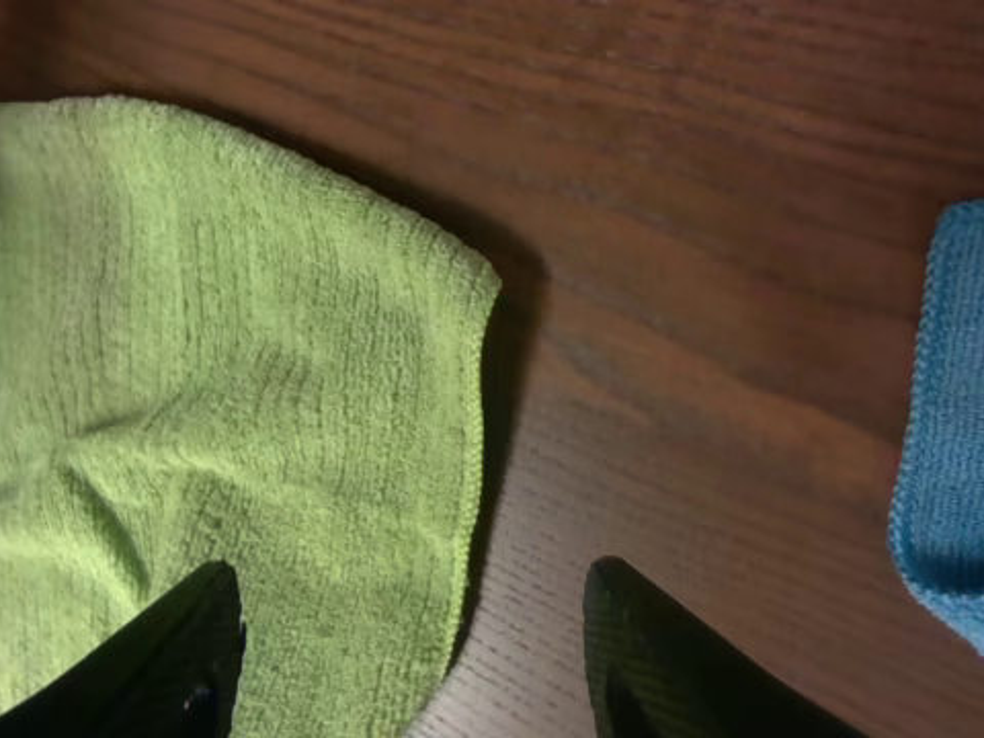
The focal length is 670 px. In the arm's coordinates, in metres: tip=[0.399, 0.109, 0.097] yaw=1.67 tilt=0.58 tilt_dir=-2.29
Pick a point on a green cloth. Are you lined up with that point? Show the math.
Green cloth: pixel (197, 318)
Spot straight below the gripper: (557, 482)
Gap right in the image: about -0.133 m
Gap up in the image: about 0.049 m
Image right, in the arm's axes = (cos(yaw), sin(yaw)) = (cos(1.67), sin(1.67)) = (-0.099, 0.995)
Image up, in the arm's axes = (-sin(yaw), cos(yaw)) = (-0.995, -0.099)
Move = gap right * image right + gap up * image up = -0.133 * (-0.099, 0.995) + 0.049 * (-0.995, -0.099) = (-0.036, -0.137) m
Target = tip + move = (0.399, 0.109) + (-0.036, -0.137) = (0.363, -0.028) m
Distance to move = sqrt((-0.036)^2 + (-0.137)^2) = 0.142 m
Lined up (within 0.02 m)? 0.142 >= 0.02, so no
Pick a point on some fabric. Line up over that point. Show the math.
Fabric: pixel (980, 478)
Spot straight below the gripper: (557, 482)
Gap right in the image: about 0.095 m
Gap up in the image: about 0.010 m
Image right, in the arm's axes = (cos(yaw), sin(yaw)) = (cos(1.67), sin(1.67)) = (-0.099, 0.995)
Image up, in the arm's axes = (-sin(yaw), cos(yaw)) = (-0.995, -0.099)
Move = gap right * image right + gap up * image up = 0.095 * (-0.099, 0.995) + 0.010 * (-0.995, -0.099) = (-0.019, 0.094) m
Target = tip + move = (0.399, 0.109) + (-0.019, 0.094) = (0.380, 0.203) m
Distance to move = sqrt((-0.019)^2 + 0.094^2) = 0.096 m
Already lined up (within 0.02 m)? 0.096 >= 0.02, so no
